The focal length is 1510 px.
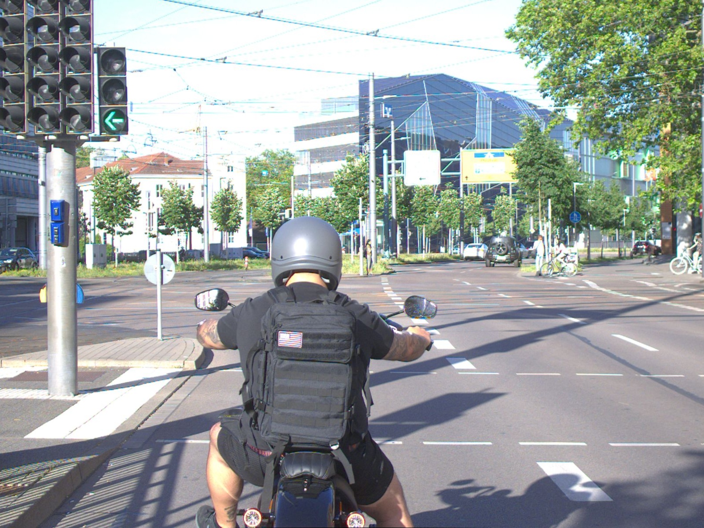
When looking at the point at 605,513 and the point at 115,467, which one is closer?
the point at 605,513

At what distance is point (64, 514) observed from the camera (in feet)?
27.2

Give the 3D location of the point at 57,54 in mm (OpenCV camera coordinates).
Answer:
(-2672, -1885, 13664)

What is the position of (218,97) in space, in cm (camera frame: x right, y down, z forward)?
(-403, -500, 4559)

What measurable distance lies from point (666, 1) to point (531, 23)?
18.9 feet

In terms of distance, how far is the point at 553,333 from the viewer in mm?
23958

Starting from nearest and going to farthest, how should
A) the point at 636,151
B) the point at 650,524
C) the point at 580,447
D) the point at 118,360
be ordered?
the point at 650,524, the point at 580,447, the point at 118,360, the point at 636,151

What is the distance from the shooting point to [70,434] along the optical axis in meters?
11.4

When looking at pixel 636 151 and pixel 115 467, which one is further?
pixel 636 151

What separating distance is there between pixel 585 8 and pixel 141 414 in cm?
5479

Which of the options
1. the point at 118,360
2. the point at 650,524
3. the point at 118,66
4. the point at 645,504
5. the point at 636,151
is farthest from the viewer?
the point at 636,151

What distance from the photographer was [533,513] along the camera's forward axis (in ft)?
28.0

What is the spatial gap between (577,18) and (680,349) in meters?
44.6

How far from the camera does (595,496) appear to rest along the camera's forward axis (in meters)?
9.12

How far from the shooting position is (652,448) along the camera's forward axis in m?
11.1

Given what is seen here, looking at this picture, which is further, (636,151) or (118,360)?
(636,151)

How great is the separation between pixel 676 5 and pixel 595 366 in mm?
45393

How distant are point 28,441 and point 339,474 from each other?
6592 mm

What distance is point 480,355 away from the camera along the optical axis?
64.5 ft

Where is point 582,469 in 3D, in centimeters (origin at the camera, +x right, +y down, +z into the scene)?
(153, 136, 1003)

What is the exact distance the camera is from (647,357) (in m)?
19.7

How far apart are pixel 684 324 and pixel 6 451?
1787 cm

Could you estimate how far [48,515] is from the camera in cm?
795
